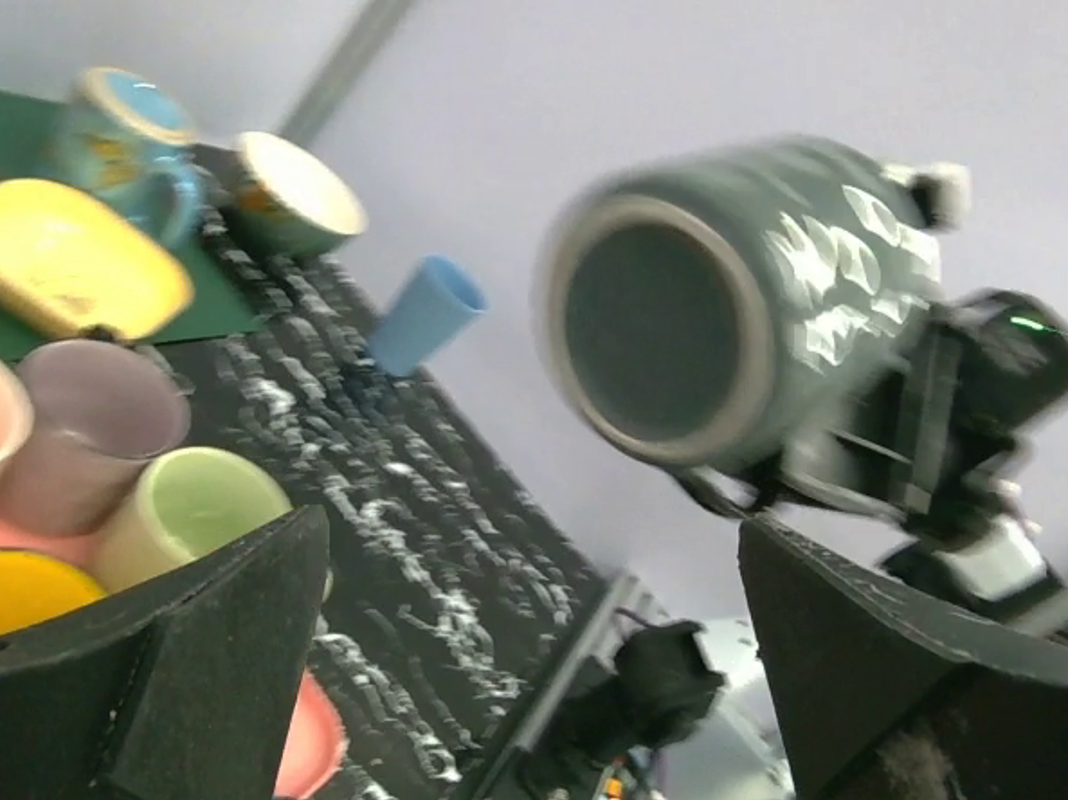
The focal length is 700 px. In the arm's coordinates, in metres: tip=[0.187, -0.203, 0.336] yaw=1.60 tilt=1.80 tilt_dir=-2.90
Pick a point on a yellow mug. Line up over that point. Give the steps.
Yellow mug: at (20, 590)
Going straight down, the gripper lands: below the picture
Offset right in the picture ≈ -0.085 m
Offset up in the picture ≈ 0.117 m
Picture right, in the arm's axes = (cos(yaw), sin(yaw)) = (cos(1.60), sin(1.60)) = (-0.029, 1.000)
Picture up, in the arm's axes = (-sin(yaw), cos(yaw)) = (-1.000, -0.029)
Move = offset right × picture right + offset up × picture up = -0.085 × (-0.029, 1.000) + 0.117 × (-1.000, -0.029) = (-0.115, -0.088) m
Goal = tip + move = (0.187, -0.203) + (-0.115, -0.088) = (0.072, -0.291) m
Distance to move = √((-0.115)² + (-0.088)²) = 0.145 m
Lined up to begin with (within 0.02 m)? 0.145 ≥ 0.02, so no
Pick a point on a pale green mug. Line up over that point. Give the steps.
Pale green mug: at (195, 500)
Going straight down, the gripper lands: below the picture
Offset right in the picture ≈ -0.044 m
Offset up in the picture ≈ 0.224 m
Picture right, in the arm's axes = (cos(yaw), sin(yaw)) = (cos(1.60), sin(1.60)) = (-0.029, 1.000)
Picture up, in the arm's axes = (-sin(yaw), cos(yaw)) = (-1.000, -0.029)
Move = offset right × picture right + offset up × picture up = -0.044 × (-0.029, 1.000) + 0.224 × (-1.000, -0.029) = (-0.223, -0.050) m
Goal = tip + move = (0.187, -0.203) + (-0.223, -0.050) = (-0.036, -0.253) m
Distance to move = √((-0.223)² + (-0.050)²) = 0.229 m
Lined up to begin with (within 0.02 m)? 0.229 ≥ 0.02, so no
